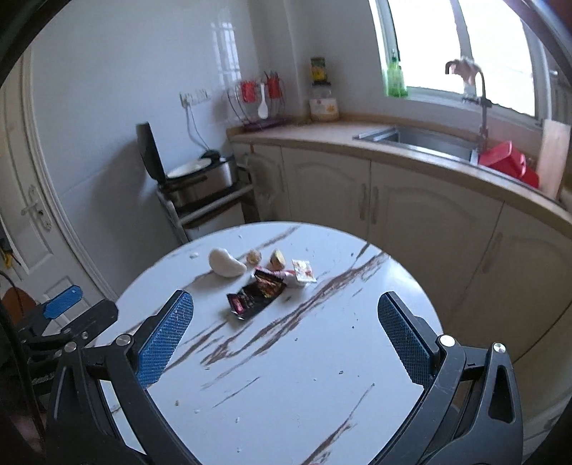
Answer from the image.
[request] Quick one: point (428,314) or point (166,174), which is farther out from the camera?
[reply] Point (166,174).
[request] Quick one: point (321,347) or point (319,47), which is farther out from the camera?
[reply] Point (319,47).
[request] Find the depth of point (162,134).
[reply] 942 millimetres.
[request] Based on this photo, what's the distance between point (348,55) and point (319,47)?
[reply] 209 millimetres.
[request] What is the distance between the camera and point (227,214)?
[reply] 1057 millimetres.
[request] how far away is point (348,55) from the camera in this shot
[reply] 894 millimetres.
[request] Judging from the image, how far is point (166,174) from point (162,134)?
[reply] 218 millimetres.
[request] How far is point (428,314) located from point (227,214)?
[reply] 962 millimetres.
